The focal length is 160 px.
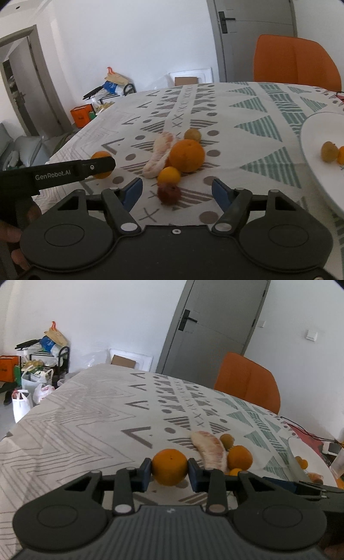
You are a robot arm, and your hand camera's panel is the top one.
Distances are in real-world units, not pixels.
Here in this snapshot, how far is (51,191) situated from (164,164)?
0.212 meters

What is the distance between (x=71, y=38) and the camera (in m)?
1.545

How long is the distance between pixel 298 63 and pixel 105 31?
6.477ft

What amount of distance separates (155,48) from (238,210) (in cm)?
180.0

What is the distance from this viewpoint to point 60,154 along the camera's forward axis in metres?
0.303

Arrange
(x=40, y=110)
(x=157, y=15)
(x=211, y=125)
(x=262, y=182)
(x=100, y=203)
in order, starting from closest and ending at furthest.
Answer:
(x=100, y=203), (x=262, y=182), (x=211, y=125), (x=157, y=15), (x=40, y=110)

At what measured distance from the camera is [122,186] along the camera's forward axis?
0.660ft

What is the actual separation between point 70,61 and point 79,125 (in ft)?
3.483

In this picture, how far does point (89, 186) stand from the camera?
0.209 metres

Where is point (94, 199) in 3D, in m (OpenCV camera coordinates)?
(-0.047, 0.032, 0.079)

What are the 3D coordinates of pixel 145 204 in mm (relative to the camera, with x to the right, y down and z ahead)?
(-36, 70, 172)

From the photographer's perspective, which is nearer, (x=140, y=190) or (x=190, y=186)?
(x=140, y=190)

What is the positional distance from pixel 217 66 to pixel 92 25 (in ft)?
5.401

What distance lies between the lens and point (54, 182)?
0.321ft

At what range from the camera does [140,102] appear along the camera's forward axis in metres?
0.444

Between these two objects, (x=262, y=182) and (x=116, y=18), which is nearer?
(x=262, y=182)

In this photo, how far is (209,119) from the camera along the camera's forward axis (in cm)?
28.0

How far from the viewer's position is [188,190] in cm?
17.7

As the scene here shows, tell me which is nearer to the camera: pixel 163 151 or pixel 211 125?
pixel 163 151

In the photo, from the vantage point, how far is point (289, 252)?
3.5 cm

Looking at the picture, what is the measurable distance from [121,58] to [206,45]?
3.294 ft

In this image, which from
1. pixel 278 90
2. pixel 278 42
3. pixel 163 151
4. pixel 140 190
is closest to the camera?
pixel 140 190

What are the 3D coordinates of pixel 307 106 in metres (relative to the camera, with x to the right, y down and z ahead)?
(0.287, -0.079, 0.261)
